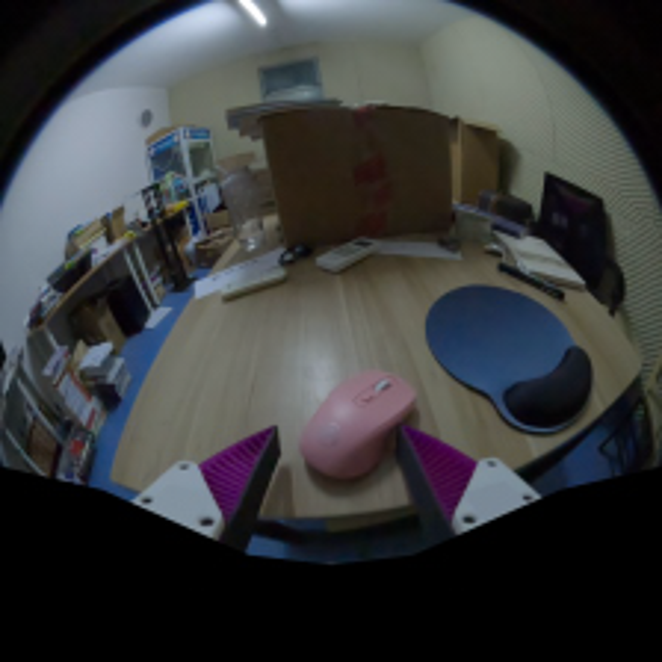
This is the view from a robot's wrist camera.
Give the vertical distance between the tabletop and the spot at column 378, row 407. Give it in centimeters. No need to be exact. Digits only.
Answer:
4
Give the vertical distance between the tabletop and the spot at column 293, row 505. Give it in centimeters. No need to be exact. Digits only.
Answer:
0
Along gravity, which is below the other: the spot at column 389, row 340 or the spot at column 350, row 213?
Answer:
spot at column 389, row 340
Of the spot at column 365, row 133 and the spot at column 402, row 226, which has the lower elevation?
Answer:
spot at column 402, row 226
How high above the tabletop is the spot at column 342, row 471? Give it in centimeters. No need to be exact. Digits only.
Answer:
2
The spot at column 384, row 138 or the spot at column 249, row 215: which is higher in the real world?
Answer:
spot at column 384, row 138
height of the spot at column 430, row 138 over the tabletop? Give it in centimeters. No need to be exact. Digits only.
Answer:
24
